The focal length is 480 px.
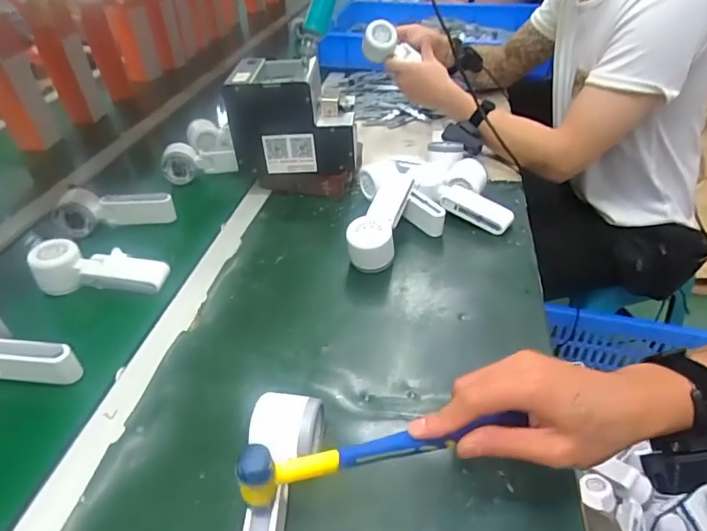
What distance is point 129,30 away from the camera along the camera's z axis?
1134mm

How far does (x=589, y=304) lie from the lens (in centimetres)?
101.6

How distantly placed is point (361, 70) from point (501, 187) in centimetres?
57.7

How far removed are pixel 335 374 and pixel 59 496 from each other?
0.254m

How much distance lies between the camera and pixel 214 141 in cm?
87.5

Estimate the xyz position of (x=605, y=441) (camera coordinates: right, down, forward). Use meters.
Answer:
(0.171, 0.119, 0.329)

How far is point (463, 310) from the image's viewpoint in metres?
0.555

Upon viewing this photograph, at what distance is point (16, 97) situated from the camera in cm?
87.6

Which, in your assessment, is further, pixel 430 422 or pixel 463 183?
pixel 463 183

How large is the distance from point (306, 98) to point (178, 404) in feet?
1.368

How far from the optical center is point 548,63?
1041 millimetres

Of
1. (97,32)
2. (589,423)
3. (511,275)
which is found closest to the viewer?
(589,423)

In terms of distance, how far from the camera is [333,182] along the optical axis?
73.7 centimetres

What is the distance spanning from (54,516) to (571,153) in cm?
79.8

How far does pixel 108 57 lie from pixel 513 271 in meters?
1.119

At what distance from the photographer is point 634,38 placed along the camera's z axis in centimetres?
68.9

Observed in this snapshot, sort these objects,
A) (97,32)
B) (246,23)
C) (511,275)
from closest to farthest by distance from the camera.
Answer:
1. (511,275)
2. (97,32)
3. (246,23)

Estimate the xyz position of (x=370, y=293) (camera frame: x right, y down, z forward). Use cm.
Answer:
(2.0, 3.4, 58.6)

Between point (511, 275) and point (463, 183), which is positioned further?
point (463, 183)

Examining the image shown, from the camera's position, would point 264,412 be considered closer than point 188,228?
Yes

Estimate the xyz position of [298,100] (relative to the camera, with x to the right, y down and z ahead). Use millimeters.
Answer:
(-74, -222, 654)

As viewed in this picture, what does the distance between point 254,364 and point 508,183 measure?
1.648ft

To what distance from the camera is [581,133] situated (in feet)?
2.499
